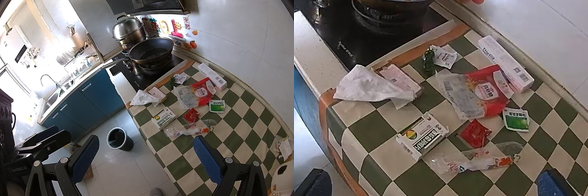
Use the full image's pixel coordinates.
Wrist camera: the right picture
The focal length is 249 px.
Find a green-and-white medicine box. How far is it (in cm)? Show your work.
Location: (422, 136)
Opposite edges: (413, 123), (433, 148)
Size in pixels = sqrt((433 - 413)^2 + (148 - 123)^2) = 32 px
True size ≈ 6.7 cm
Distance = focal length * true size / size in pixels = 249 * 6.7 / 32 = 52.1 cm
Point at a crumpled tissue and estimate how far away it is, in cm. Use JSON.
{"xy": [370, 86], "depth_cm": 55.2}
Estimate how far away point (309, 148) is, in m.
1.206
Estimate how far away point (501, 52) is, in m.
0.728
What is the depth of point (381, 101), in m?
0.565
